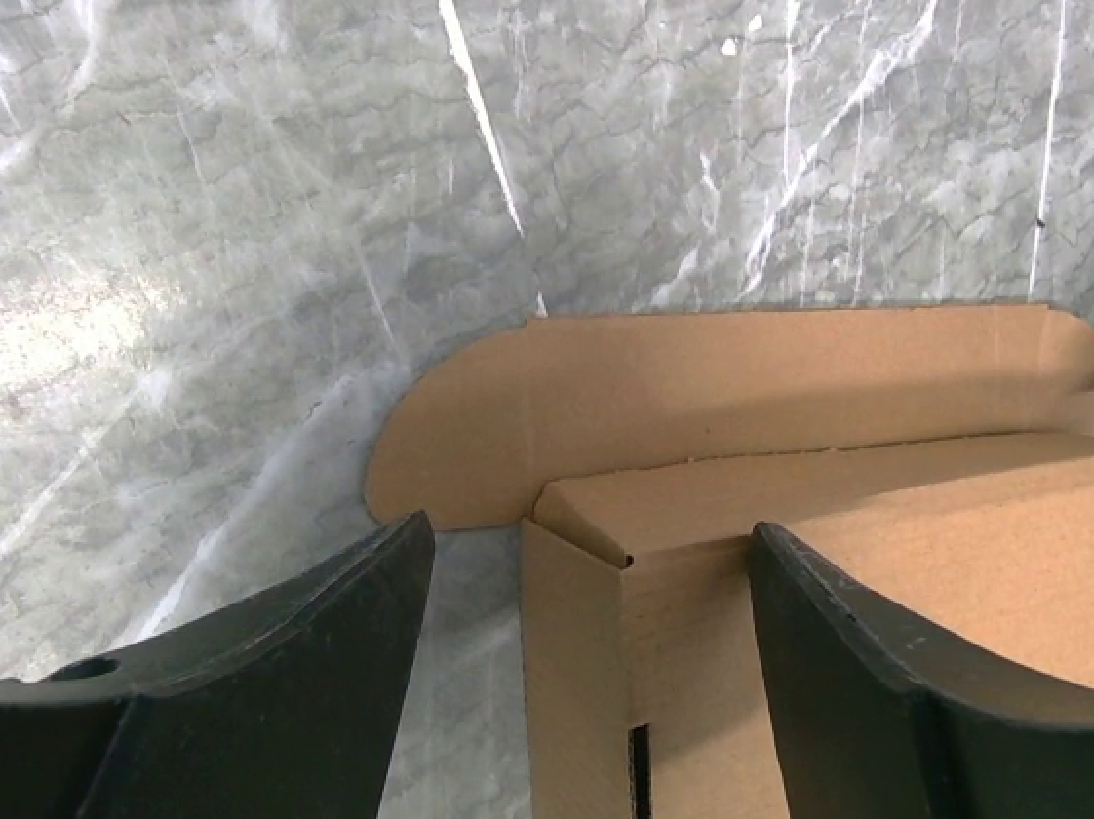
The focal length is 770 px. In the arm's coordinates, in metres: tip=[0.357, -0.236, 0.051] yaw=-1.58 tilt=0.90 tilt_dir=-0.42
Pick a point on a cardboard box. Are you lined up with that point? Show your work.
Cardboard box: at (1030, 529)
Spot straight below the gripper: (587, 536)
Gap right in the picture ≈ 0.111 m
Gap up in the picture ≈ -0.005 m
Picture right, in the arm's axes = (cos(yaw), sin(yaw)) = (cos(-1.58), sin(-1.58)) = (-0.009, -1.000)
Picture up, in the arm's axes = (-sin(yaw), cos(yaw)) = (1.000, -0.009)
Move = gap right × picture right + gap up × picture up = 0.111 × (-0.009, -1.000) + (-0.005) × (1.000, -0.009) = (-0.006, -0.111) m
Target = tip + move = (0.357, -0.236) + (-0.006, -0.111) = (0.351, -0.347) m
Distance to move = √((-0.006)² + (-0.111)²) = 0.111 m
Lined up (within 0.02 m)? 0.111 ≥ 0.02, so no
